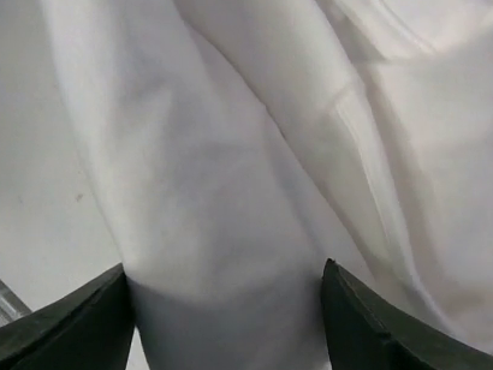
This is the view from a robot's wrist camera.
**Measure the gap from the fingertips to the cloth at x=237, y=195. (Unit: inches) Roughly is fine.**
1

